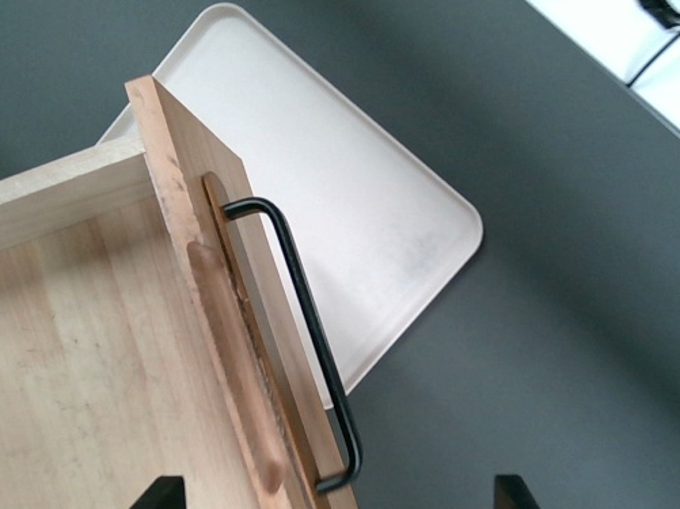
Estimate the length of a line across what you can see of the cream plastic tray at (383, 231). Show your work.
Real span ≈ 38.0 cm
Opposite edges: (155, 71), (423, 309)
Apparent span = √((423 - 155)² + (309 - 71)²) = 358 px
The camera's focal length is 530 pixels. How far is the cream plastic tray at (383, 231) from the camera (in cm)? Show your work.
Distance = focal length · real span / apparent span = 530 · 38.0 / 358 = 56.3 cm
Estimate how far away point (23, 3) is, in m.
0.572
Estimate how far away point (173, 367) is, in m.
0.349
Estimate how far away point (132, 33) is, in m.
0.560
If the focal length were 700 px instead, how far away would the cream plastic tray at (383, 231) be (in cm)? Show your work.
Distance = focal length · real span / apparent span = 700 · 38.0 / 358 = 74.3 cm
